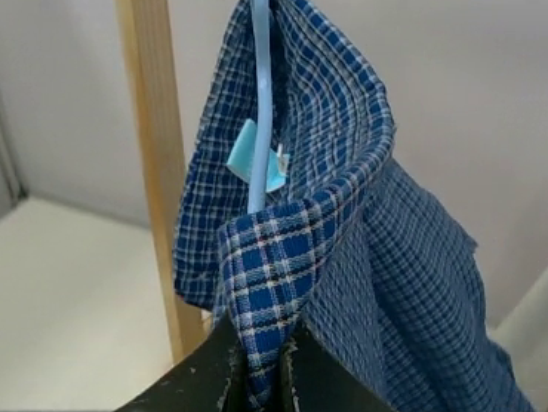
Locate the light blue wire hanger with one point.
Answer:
[261,49]

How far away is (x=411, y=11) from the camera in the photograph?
0.655 meters

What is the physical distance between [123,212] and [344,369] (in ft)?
3.215

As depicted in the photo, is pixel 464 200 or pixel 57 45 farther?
pixel 57 45

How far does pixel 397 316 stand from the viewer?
183 millimetres

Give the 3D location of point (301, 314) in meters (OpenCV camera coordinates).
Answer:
(0.006, 0.022, 0.116)

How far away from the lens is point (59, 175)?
105.3 cm

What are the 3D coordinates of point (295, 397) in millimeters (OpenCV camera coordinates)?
(3, 28, 84)

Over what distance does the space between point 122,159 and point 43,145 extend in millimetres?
171

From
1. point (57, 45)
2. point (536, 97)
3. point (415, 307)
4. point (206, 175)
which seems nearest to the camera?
point (415, 307)

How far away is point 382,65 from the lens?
70.0 centimetres

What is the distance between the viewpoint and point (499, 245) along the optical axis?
76.0cm

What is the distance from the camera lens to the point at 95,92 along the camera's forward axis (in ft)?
3.004

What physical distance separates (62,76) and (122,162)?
162mm

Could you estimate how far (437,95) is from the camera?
692 mm

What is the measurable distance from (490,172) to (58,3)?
649 millimetres

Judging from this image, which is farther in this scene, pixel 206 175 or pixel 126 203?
pixel 126 203

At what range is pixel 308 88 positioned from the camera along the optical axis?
0.181 metres
